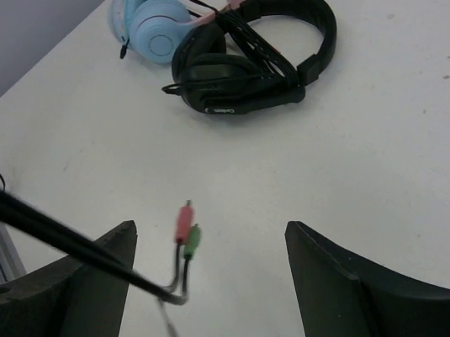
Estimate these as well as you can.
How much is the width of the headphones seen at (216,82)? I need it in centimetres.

19.0 cm

